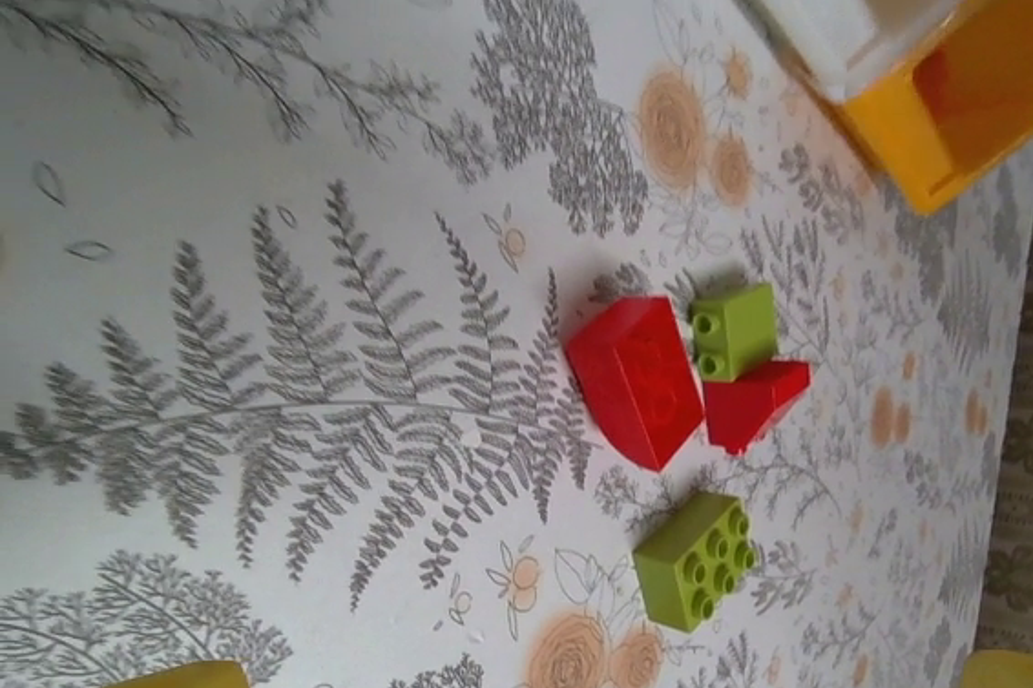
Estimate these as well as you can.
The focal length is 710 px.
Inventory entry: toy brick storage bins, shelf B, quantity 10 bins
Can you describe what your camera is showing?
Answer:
Red and green toy bricks lie on a white surface printed with ferns and orange flowers, with part of a yellow-orange and white object in the top right corner.
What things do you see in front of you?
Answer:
Red and green toy bricks, a patterned surface, a yellow-orange and white object
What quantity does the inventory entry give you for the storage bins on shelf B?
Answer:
10 bins
What distance separates the larger green brick at pixel column 698, row 559 from the camera in cm? Tell me briefly.
Answer:
I'd estimate 25.5 centimeters.
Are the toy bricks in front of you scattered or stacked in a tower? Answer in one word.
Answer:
Scattered
How big is the larger green brick at pixel column 698, row 559 along its longest side in cm? Use a full sentence.
Answer:
I'd put the larger green brick at pixel column 698, row 559 at 5.3 centimeters.
